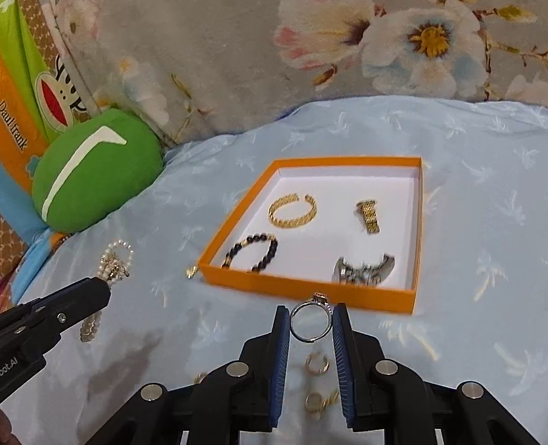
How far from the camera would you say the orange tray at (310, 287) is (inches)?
about 8.8 in
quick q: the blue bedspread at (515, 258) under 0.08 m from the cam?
no
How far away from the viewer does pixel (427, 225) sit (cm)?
about 26.4 cm
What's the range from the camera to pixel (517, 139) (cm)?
about 29.1 cm
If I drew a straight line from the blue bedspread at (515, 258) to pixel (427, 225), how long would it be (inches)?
about 4.0 in
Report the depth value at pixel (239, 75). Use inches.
about 19.4 in
